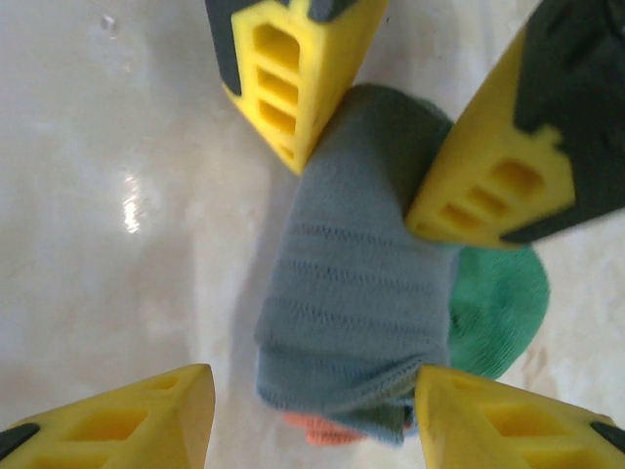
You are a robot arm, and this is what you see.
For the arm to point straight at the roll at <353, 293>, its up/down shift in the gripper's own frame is 0.017m up.
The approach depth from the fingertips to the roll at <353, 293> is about 0.013m.
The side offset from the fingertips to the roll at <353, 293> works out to 0.010m to the right.
